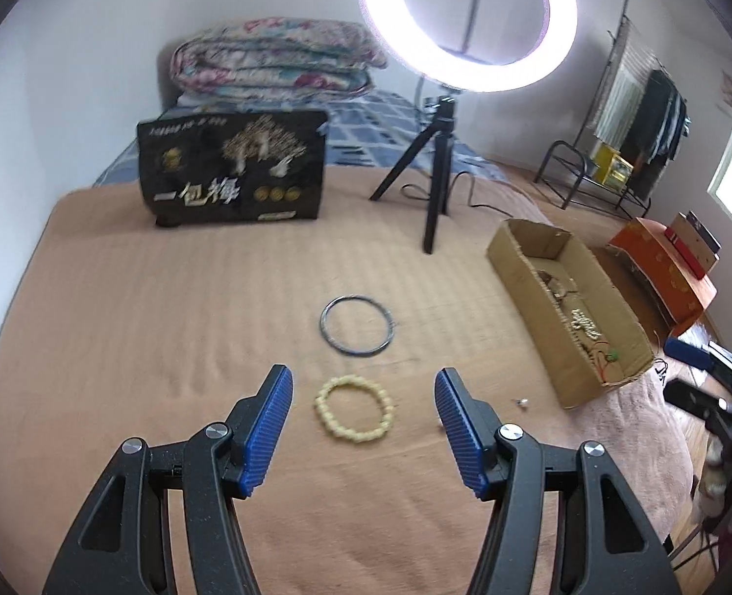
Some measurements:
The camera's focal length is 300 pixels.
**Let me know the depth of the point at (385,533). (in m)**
0.169m

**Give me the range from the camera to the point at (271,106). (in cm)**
79.1cm

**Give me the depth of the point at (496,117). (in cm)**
156.2cm

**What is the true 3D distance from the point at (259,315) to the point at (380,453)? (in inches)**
6.5in

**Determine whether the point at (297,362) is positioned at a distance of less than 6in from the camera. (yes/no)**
No

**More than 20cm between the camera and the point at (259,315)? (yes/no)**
Yes

